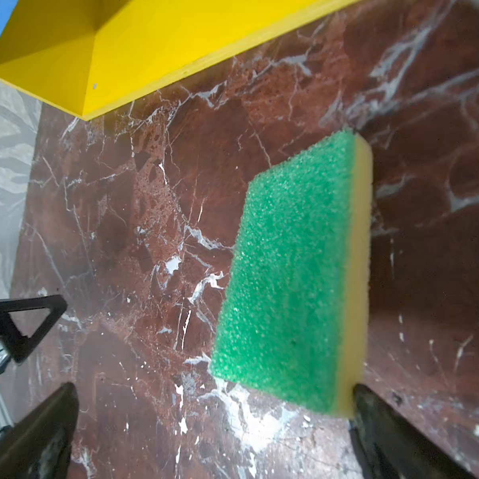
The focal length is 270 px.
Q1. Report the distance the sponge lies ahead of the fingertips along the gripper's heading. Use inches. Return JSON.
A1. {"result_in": 0.6}

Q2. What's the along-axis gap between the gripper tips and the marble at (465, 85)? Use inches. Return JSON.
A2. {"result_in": 3.3}

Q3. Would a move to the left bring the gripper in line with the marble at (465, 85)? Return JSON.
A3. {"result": false}

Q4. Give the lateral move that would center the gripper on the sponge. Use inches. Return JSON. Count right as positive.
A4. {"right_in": 1.2}

